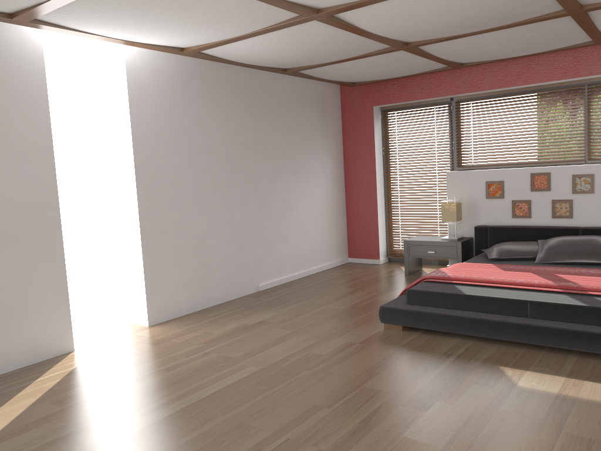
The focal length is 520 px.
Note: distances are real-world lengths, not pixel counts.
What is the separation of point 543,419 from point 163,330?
10.0 feet

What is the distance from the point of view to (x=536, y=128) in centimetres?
591

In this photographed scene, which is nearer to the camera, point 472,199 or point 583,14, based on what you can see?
point 583,14

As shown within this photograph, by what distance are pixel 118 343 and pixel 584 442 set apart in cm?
332

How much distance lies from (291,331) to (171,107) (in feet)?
7.63

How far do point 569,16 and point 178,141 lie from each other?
346 centimetres

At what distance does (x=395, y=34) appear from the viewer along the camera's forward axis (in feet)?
13.8

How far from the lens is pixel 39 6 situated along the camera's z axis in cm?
311

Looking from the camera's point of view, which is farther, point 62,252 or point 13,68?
point 62,252

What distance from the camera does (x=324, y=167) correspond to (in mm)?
6841

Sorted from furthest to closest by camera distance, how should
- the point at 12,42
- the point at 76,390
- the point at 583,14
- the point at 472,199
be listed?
1. the point at 472,199
2. the point at 583,14
3. the point at 12,42
4. the point at 76,390

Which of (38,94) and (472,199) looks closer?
(38,94)

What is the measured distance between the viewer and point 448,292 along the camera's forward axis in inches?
158

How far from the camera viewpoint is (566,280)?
12.9 feet

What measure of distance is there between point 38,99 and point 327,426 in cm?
309

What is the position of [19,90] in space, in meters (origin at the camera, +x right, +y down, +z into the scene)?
(-2.01, -0.97, 3.73)

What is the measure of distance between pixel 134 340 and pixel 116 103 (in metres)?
2.05

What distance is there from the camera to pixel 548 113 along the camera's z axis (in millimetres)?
5754

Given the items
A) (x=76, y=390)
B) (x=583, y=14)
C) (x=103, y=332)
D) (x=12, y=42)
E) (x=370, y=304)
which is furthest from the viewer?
(x=370, y=304)

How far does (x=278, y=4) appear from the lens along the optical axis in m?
3.32

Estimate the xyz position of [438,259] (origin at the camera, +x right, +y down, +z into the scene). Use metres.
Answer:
(1.78, 0.44, 6.71)

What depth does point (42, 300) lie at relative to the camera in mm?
3887

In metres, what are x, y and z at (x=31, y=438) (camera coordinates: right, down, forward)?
(-1.39, 1.10, 2.69)
